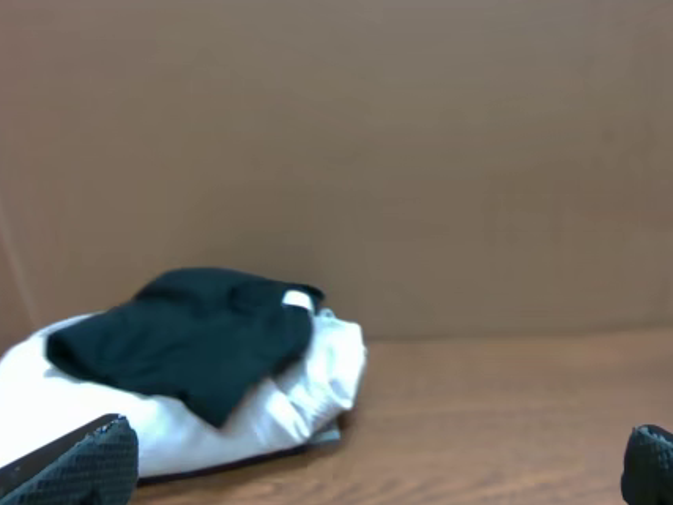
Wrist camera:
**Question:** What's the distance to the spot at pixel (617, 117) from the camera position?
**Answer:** approximately 531 millimeters

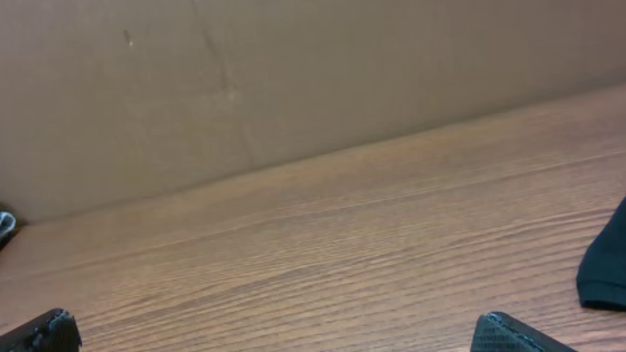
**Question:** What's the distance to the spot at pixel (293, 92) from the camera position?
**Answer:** approximately 592 millimeters

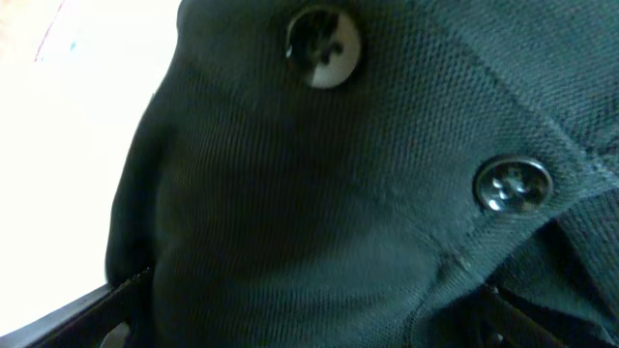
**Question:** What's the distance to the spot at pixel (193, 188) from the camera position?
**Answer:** approximately 74 millimeters

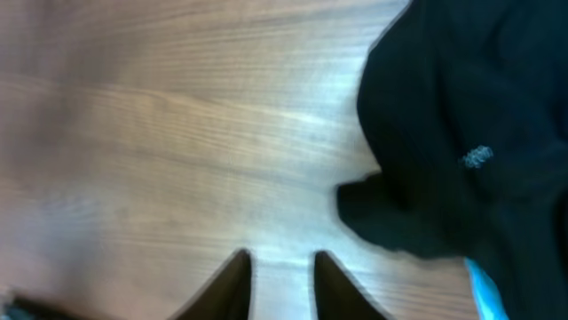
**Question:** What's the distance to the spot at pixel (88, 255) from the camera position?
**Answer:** approximately 431 millimeters

